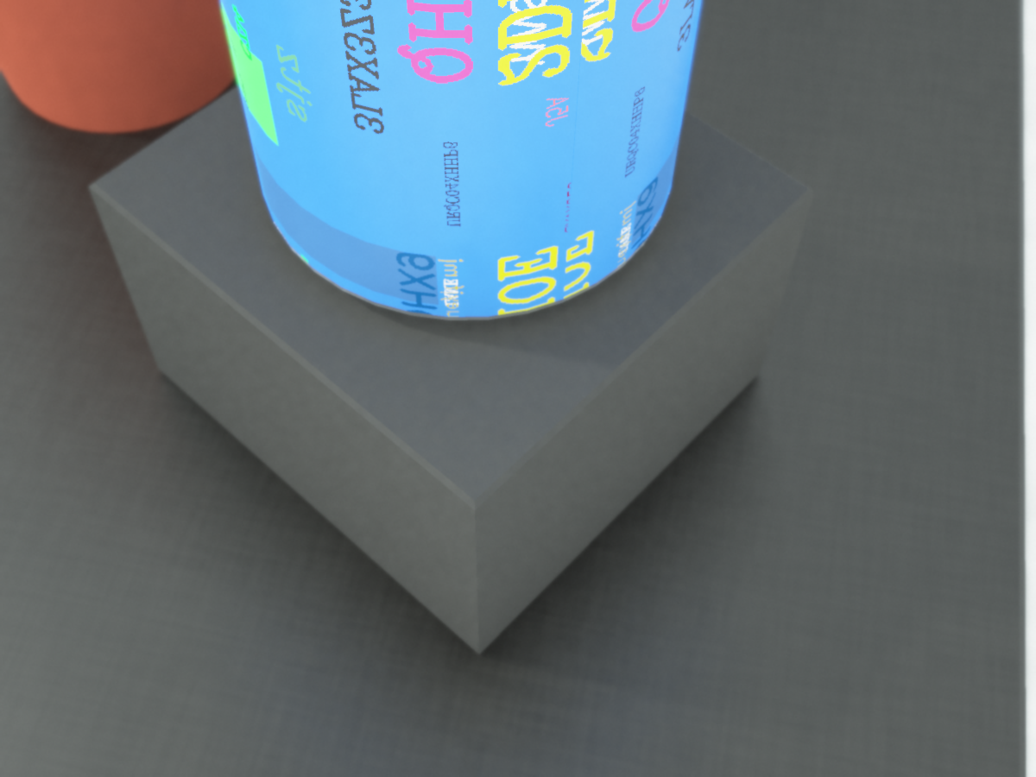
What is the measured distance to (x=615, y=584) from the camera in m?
0.234

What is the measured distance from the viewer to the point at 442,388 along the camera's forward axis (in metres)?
0.191

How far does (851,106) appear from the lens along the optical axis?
30.0cm

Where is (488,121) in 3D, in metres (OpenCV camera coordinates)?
(-0.004, -0.032, 0.159)

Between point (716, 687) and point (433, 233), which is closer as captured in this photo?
point (433, 233)

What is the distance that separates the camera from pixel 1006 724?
0.723 feet

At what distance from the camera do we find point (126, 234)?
0.704ft

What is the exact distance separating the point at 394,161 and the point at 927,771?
134 millimetres

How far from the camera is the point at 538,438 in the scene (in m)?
0.187

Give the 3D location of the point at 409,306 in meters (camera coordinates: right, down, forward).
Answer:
(-0.016, -0.012, 0.191)

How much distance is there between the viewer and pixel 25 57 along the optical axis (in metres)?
0.274

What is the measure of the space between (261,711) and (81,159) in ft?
0.444

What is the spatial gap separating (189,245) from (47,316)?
0.074 m

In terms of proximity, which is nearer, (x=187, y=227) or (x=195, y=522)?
(x=187, y=227)

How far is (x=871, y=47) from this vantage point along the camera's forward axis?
31.1 cm

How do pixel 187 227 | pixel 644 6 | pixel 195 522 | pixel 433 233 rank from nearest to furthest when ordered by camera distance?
pixel 644 6
pixel 433 233
pixel 187 227
pixel 195 522

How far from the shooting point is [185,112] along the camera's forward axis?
294mm

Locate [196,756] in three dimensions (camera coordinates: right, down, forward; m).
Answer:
(-0.053, 0.061, 0.216)

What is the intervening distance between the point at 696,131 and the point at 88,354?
0.127m

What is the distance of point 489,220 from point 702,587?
0.297ft

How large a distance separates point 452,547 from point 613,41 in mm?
81

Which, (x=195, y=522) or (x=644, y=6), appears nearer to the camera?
(x=644, y=6)

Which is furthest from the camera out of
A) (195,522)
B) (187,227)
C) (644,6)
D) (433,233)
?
(195,522)
